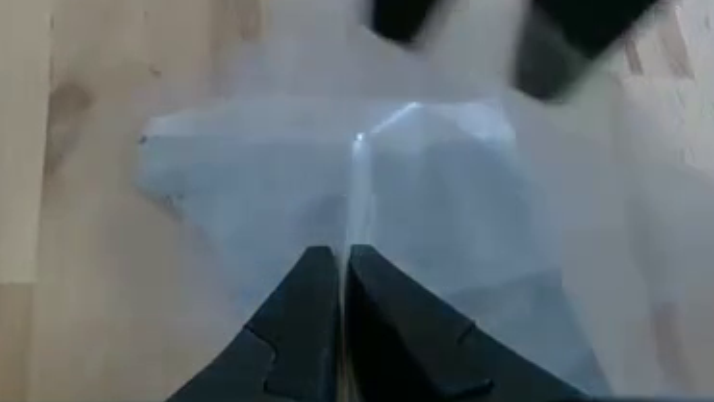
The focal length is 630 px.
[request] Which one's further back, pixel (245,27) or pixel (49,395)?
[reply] pixel (245,27)
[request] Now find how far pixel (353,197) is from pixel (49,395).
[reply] about 93 millimeters
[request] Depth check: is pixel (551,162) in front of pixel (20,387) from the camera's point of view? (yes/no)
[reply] no
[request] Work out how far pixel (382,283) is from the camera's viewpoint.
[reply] about 89 millimeters
